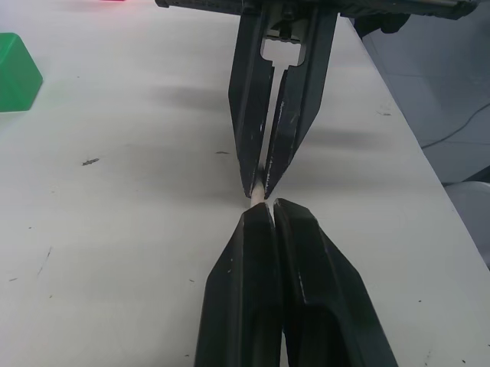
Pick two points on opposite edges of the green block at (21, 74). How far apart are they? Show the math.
Real span ~ 3.5 cm
Edges: (21, 40), (21, 110)
Span in the image = 110 - 40 = 70 px
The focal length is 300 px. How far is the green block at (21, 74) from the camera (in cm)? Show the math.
Depth = focal length * real span / span in the image = 300 * 3.5 / 70 = 15.0 cm
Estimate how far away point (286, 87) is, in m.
0.108
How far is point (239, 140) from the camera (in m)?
0.112
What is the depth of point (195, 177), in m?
0.135
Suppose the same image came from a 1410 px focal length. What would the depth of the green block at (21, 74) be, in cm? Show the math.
Depth = focal length * real span / span in the image = 1410 * 3.5 / 70 = 70.5 cm
